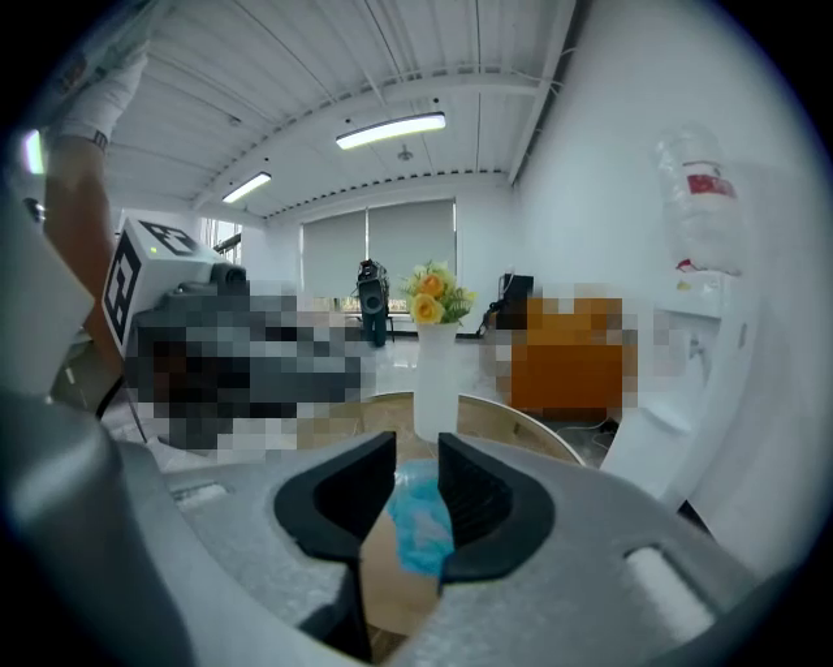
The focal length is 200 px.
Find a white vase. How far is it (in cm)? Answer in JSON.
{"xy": [435, 396], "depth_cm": 36.2}
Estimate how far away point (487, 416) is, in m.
0.470
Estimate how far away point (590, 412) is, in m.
0.898
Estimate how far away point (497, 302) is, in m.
2.001
